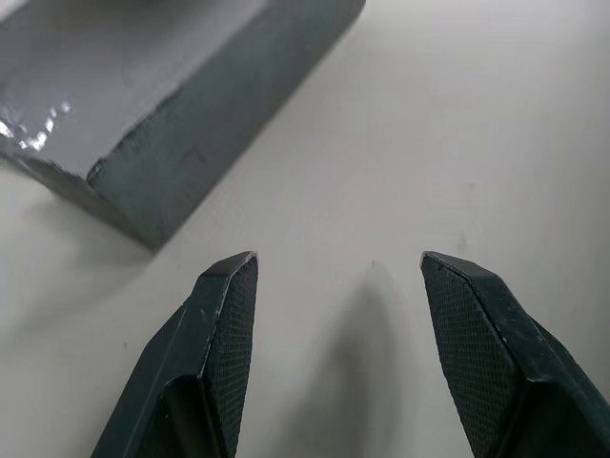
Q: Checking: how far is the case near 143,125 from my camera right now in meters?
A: The case near 143,125 has a depth from the camera of 0.108m.
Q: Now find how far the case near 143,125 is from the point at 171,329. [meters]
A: The actual distance between the point at 171,329 and the case near 143,125 is close to 0.066m.
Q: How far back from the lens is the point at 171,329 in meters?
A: The depth at the point at 171,329 is 0.068m.
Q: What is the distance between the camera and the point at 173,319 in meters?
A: In this image, the depth of the point at 173,319 is roughly 0.070m.
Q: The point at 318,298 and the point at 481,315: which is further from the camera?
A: Comparing how far the point at 318,298 and the point at 481,315 are from the camera, the farther is the point at 318,298.
